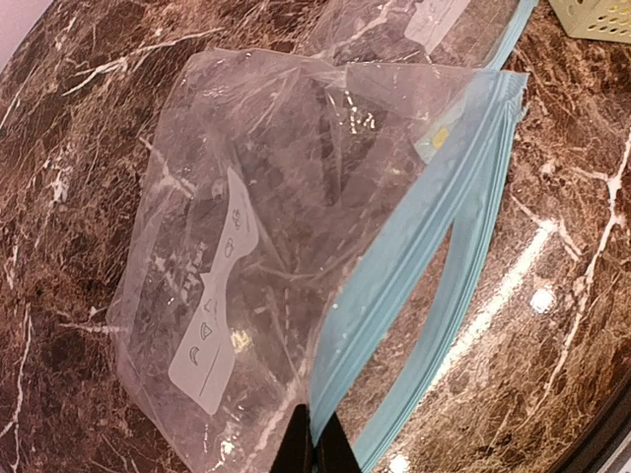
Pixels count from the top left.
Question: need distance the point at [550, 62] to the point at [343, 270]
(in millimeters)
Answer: It's about 228 millimeters.

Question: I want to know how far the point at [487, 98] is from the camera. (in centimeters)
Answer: Roughly 19.2 centimeters.

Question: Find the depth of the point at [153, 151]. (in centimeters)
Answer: I'd estimate 22.5 centimeters.

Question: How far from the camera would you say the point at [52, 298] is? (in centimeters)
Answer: I'd estimate 23.4 centimeters.

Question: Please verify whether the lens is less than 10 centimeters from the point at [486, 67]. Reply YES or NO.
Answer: NO

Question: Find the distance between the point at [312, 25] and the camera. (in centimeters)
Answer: Estimated at 21.5 centimeters.

